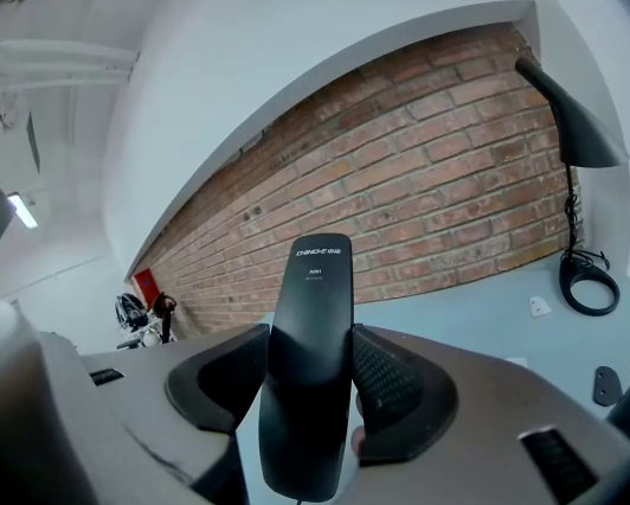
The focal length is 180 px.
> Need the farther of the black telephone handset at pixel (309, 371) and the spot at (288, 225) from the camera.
spot at (288, 225)
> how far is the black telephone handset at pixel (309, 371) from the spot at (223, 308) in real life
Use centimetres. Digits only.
113.1
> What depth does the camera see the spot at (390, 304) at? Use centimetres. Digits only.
53.4
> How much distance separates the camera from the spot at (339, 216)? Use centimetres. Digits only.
52.7
